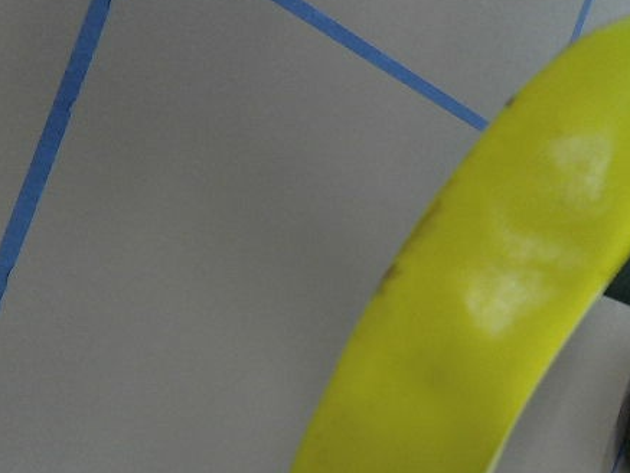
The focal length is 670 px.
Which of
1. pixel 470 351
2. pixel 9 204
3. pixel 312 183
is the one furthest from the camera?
pixel 312 183

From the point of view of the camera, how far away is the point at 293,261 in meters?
0.433

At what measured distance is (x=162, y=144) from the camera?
354mm

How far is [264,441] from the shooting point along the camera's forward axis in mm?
455

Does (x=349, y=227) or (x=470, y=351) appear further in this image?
(x=349, y=227)

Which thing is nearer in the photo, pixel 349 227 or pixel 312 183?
pixel 312 183

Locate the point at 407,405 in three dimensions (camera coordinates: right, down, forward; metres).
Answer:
(0.016, 0.029, 0.118)

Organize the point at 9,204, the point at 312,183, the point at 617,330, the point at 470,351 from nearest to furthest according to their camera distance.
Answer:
the point at 470,351 → the point at 9,204 → the point at 312,183 → the point at 617,330

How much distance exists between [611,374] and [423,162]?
44.1 cm

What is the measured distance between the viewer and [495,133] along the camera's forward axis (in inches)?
5.08

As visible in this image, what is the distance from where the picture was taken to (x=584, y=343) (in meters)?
0.718

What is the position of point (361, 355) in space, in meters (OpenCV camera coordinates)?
(0.008, 0.022, 0.123)

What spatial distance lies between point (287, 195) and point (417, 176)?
4.64 inches

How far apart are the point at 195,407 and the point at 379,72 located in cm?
24.4

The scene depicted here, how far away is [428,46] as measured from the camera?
0.464m

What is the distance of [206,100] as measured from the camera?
1.196 feet

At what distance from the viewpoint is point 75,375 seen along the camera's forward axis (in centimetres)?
35.5

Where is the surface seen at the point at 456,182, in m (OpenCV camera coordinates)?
(0.027, -0.010, 0.127)

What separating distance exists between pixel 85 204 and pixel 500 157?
0.850ft

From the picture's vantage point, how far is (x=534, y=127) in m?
0.124

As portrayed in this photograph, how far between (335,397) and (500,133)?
5.8cm

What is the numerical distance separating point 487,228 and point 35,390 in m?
0.294
